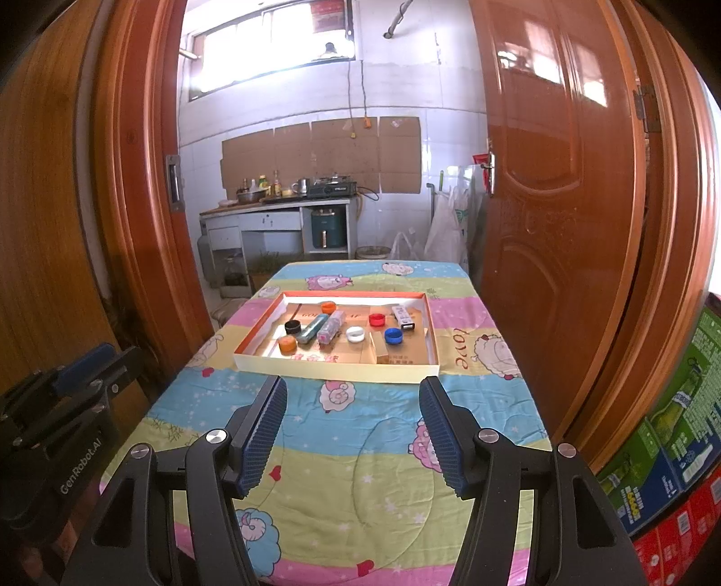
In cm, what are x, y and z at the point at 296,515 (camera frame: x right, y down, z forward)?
(-6.0, 20.6, 19.3)

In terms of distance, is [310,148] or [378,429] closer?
[378,429]

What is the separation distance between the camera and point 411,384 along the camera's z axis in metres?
0.359

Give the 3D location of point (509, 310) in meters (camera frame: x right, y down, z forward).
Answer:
(0.554, 0.058, 0.930)

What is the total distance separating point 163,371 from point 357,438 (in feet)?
1.075

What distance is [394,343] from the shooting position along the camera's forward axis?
0.440 meters

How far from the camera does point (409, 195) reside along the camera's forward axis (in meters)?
2.186

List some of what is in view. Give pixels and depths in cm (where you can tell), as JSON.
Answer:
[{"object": "shallow white-rimmed cardboard tray", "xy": [336, 371], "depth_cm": 36.5}, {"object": "table", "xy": [360, 451], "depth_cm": 26.6}, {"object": "clear pink-labelled container", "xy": [331, 330]}, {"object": "small white box", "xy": [402, 318], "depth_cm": 49.1}, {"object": "kitchen counter", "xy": [279, 212], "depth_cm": 184.3}]

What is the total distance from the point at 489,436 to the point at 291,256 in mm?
2250

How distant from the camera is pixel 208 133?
211.7 centimetres

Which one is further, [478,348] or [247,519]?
[478,348]

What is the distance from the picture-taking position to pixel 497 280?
3.441ft

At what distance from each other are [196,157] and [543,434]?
3.137 metres

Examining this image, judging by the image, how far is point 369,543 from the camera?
167 mm

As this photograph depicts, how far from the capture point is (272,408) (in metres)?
0.095

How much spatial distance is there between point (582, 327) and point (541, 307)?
0.205m

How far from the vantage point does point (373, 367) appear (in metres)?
0.354

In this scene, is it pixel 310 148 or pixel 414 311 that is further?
pixel 310 148
